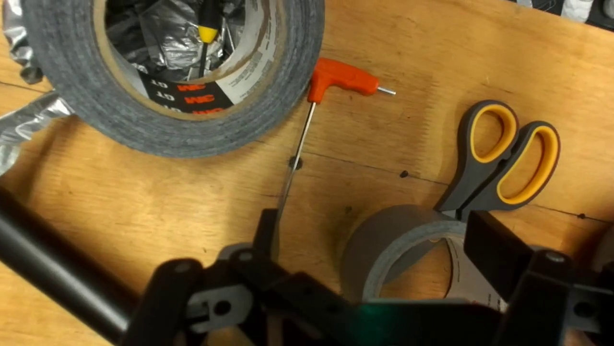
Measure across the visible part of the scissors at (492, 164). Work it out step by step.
True size ≈ 6.8 cm
Endpoints: (459, 154), (548, 181)
Apparent size = √((548 − 459)² + (181 − 154)²) = 93 px
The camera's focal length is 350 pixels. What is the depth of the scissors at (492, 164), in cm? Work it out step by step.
Depth = focal length × true size ÷ apparent size = 350 × 6.8 ÷ 93 = 25.6 cm
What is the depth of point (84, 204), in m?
0.23
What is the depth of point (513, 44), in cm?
26.1
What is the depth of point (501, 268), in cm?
13.3
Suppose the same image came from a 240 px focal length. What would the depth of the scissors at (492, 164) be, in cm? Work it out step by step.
Depth = focal length × true size ÷ apparent size = 240 × 6.8 ÷ 93 = 17.5 cm
